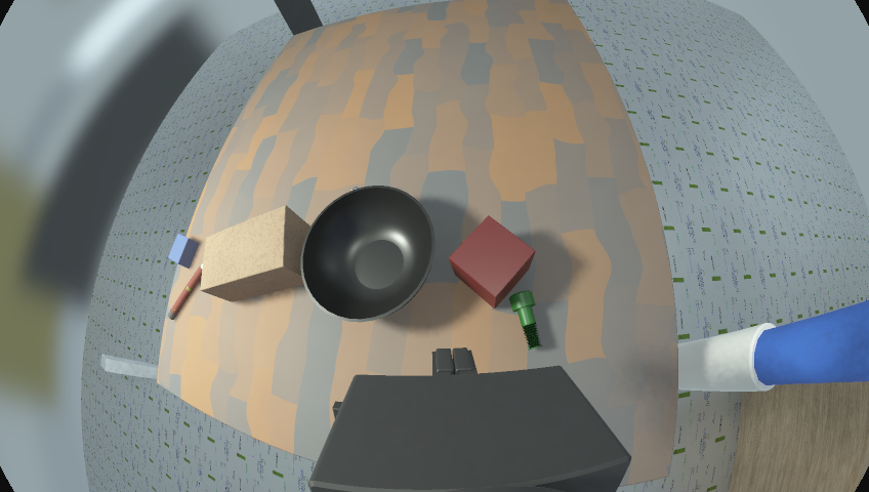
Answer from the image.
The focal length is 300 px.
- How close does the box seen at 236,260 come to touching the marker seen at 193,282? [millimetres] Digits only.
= 52
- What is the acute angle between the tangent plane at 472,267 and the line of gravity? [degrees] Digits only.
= 90
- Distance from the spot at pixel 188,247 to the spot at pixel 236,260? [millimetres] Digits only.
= 212
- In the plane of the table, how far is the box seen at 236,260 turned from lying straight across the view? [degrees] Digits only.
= 11
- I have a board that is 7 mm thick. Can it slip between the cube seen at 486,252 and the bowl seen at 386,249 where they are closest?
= yes
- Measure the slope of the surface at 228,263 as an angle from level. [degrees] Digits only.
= 0
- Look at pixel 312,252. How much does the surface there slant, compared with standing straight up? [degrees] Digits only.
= 20
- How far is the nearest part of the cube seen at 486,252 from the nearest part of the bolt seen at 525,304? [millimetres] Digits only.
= 5
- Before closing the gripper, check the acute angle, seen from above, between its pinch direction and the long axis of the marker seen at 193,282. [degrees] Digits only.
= 46
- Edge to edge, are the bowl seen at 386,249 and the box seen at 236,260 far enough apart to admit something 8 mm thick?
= yes
